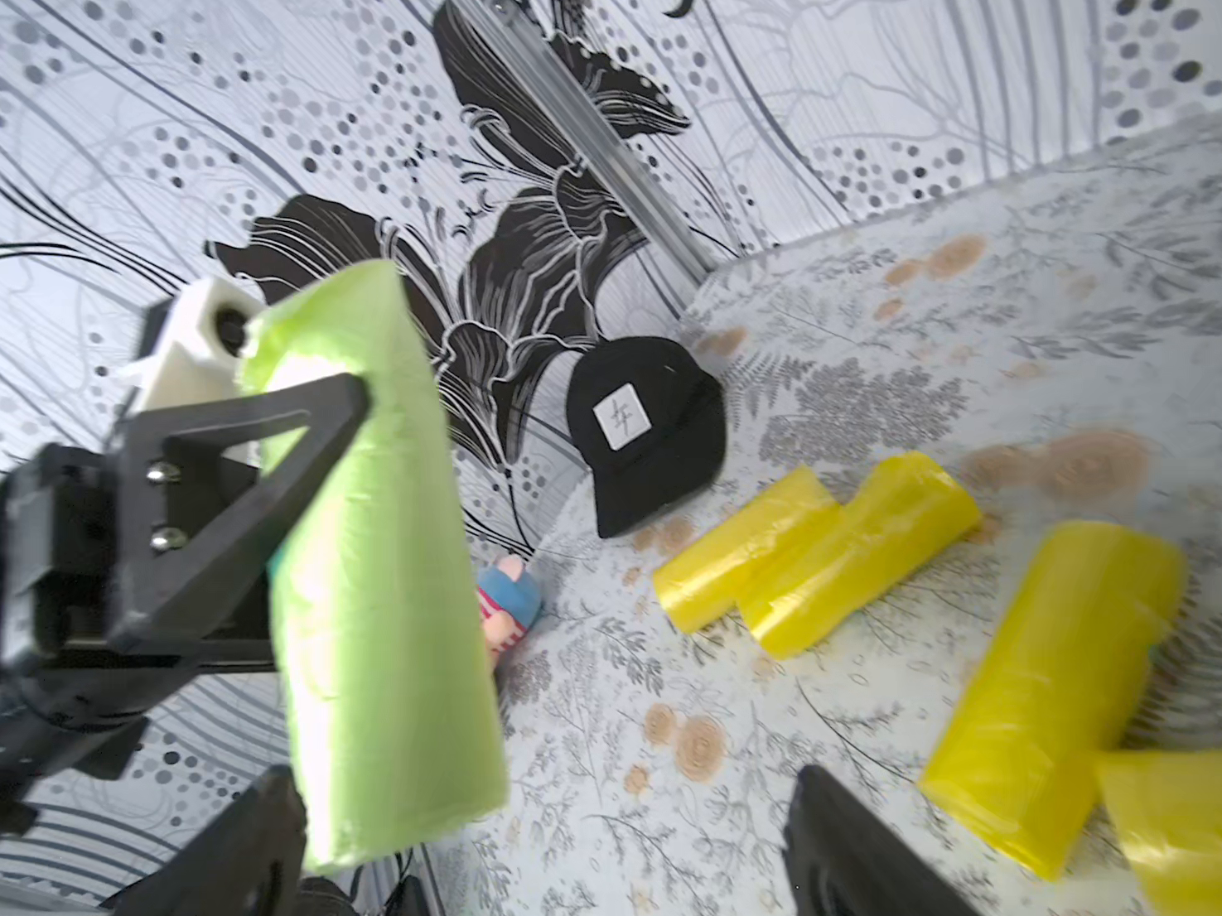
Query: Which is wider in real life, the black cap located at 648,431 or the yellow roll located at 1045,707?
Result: black cap
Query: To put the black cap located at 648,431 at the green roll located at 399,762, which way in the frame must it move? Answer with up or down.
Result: down
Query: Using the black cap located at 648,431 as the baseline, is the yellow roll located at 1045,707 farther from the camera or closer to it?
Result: closer
